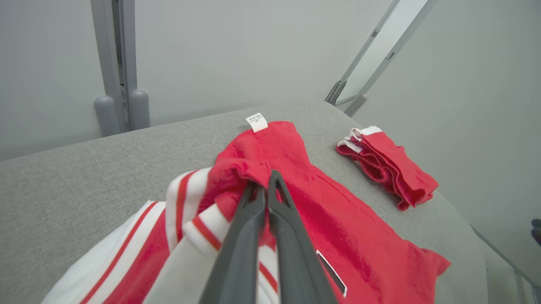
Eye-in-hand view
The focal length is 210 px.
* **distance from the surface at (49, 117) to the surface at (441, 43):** 118.8 centimeters
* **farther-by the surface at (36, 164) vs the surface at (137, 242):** 3.7 centimeters
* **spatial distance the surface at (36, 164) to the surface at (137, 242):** 13.9 centimeters
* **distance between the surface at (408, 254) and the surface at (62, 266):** 31.8 centimeters
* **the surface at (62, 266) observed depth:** 13.4 centimeters
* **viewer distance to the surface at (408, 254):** 23.2 centimeters
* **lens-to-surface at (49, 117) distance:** 36.9 centimeters
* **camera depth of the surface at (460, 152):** 78.8 centimeters
